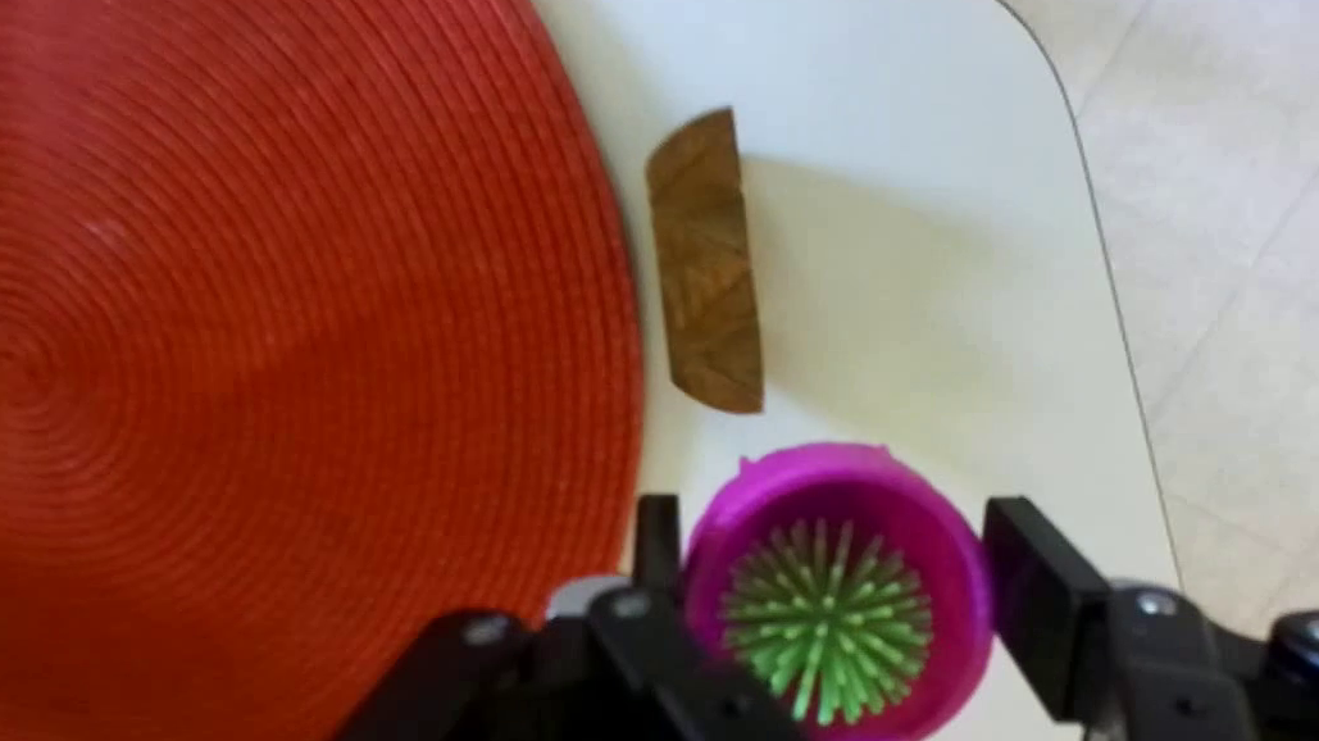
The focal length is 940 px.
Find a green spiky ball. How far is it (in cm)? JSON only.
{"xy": [826, 608], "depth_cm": 17.2}
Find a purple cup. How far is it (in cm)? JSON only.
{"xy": [844, 483], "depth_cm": 16.6}
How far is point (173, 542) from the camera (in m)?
0.30
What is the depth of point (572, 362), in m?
0.27
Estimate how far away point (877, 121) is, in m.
0.25
